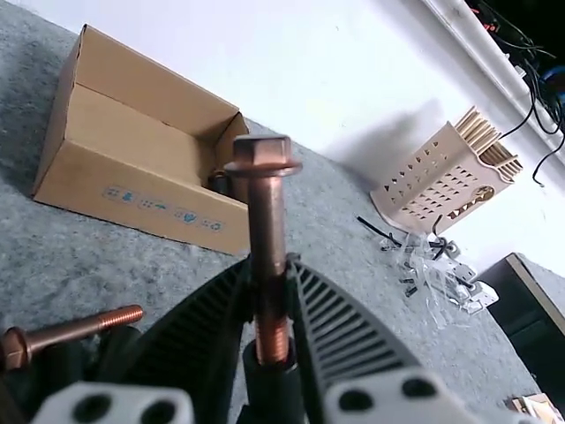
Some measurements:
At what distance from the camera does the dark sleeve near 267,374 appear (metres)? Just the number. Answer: 0.132
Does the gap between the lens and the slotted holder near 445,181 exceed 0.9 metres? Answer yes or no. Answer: no
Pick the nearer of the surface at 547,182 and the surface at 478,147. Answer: surface at 478,147
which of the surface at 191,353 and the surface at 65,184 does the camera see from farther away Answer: surface at 65,184
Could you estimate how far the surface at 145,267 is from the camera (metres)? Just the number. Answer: 0.259
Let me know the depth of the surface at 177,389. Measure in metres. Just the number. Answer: 0.080
